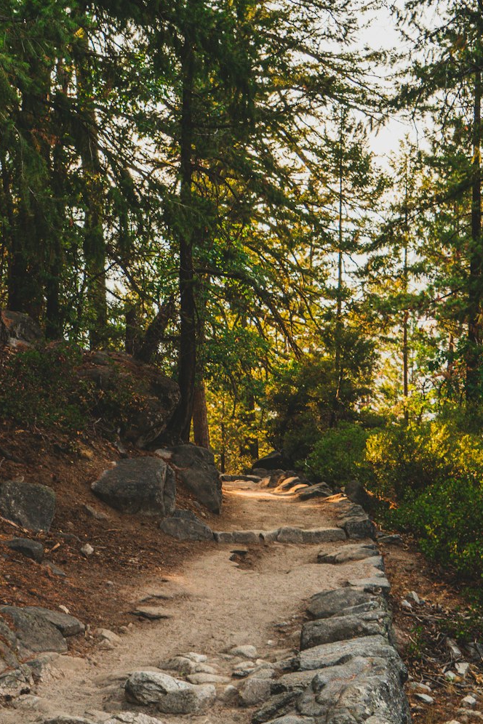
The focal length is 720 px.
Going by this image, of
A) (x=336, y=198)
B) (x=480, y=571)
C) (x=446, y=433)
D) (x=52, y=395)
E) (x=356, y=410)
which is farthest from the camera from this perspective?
(x=356, y=410)

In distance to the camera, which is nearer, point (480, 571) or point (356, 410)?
point (480, 571)

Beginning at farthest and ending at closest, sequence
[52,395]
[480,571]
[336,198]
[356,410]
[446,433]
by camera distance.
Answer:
[356,410]
[336,198]
[446,433]
[52,395]
[480,571]

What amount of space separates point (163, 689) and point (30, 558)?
2437mm

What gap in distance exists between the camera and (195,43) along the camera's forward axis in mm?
8302

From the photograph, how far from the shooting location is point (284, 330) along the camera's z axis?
533 inches

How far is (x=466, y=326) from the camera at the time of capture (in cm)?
1824

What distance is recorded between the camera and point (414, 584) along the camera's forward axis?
8015 millimetres

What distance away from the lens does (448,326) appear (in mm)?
17974

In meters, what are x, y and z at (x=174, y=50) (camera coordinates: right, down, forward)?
(-0.78, -3.65, 8.59)

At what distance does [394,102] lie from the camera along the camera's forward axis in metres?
9.52

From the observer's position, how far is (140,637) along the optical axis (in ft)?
18.3

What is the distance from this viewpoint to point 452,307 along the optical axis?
11.4m

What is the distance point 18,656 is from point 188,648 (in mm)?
1333

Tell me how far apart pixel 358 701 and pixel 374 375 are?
18.0m

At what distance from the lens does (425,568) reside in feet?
28.1

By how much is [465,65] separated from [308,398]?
12603 mm

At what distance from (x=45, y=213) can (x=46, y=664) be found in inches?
184

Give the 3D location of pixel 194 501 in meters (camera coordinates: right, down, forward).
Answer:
(-0.70, 2.07, 10.58)

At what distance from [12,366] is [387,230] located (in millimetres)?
6282

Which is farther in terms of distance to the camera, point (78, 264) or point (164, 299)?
point (164, 299)

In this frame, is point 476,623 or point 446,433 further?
point 446,433

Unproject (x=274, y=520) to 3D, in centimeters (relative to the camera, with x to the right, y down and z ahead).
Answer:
(49, 236, 1068)
